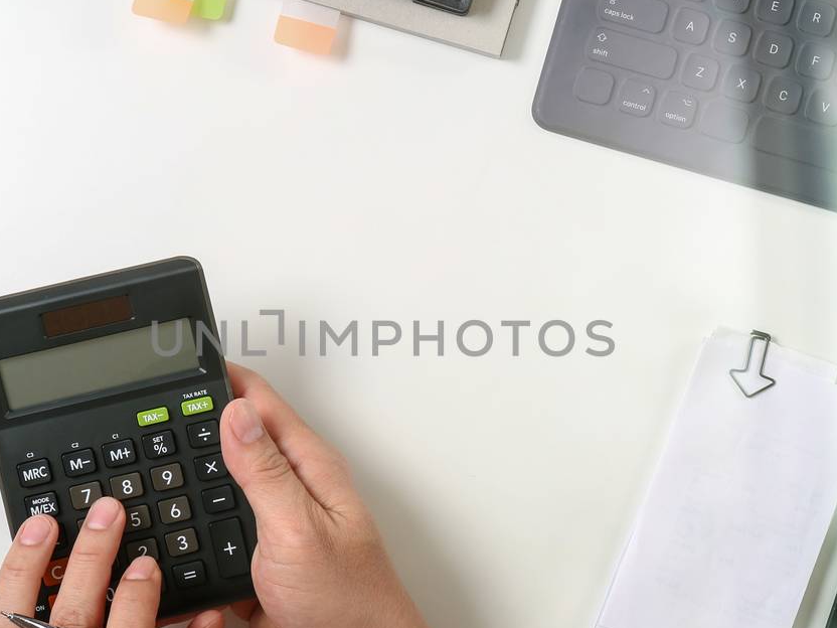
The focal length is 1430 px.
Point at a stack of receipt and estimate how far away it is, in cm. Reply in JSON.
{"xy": [713, 577], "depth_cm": 62.3}
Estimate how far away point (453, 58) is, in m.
0.648
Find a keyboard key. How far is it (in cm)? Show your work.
Position in the image: (633, 53)
Edges: (588, 43), (674, 64)
Apparent size = √((674 − 588)² + (64 − 43)²) = 89 px
True size ≈ 4.0 cm
Distance = focal length × true size ÷ apparent size = 1430 × 4.0 ÷ 89 = 64.3 cm
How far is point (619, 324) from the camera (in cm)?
63.8
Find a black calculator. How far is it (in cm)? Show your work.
Position in the image: (116, 422)
Edges: (48, 287), (212, 605)
Apparent size = √((212 − 48)² + (605 − 287)²) = 358 px
True size ≈ 15.3 cm
Distance = focal length × true size ÷ apparent size = 1430 × 15.3 ÷ 358 = 61.1 cm
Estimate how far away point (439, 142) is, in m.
0.645
